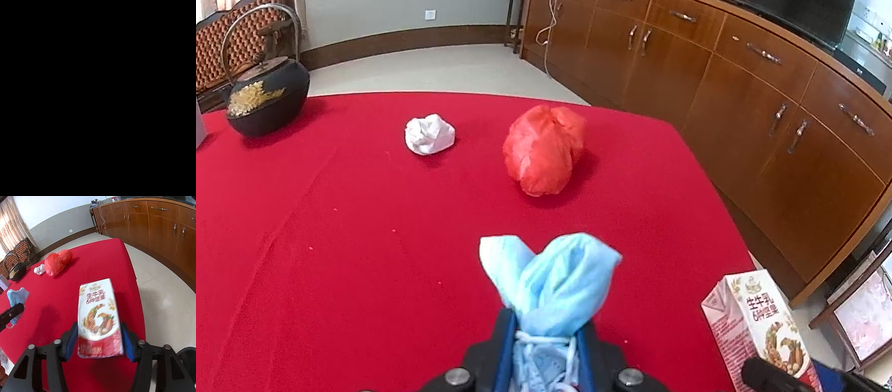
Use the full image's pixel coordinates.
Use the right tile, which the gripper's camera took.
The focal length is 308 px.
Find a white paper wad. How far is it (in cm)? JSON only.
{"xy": [430, 135], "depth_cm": 27.0}
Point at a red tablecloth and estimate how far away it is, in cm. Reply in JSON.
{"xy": [300, 260], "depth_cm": 18.1}
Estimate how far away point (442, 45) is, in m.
2.179
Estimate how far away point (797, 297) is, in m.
0.789
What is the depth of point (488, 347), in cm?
8.8
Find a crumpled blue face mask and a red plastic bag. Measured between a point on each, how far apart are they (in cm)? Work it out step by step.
Crumpled blue face mask: at (557, 285), depth: about 10.2 cm
Red plastic bag: at (544, 154), depth: about 23.4 cm
Offset in the image plane: about 8.2 cm
Depth offset = 23.4 - 10.2 = 13.2 cm
Straight-line distance = sqrt(offset in the image plane^2 + depth offset^2) = sqrt(8.2^2 + 13.2^2) = 15.5 cm
